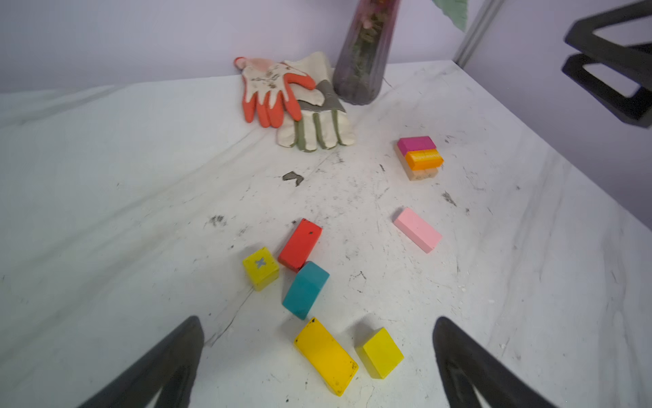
Q1. With left and right reversed by mistake, which of the plain yellow cube seen at <380, 352> or the marked yellow cube seen at <260, 269> would be picked as 'the one on the right'?
A1. the marked yellow cube

Q2. Scanning the image from right to left, is the plain yellow cube seen at <380, 352> passed before the marked yellow cube seen at <260, 269>?
A2. yes

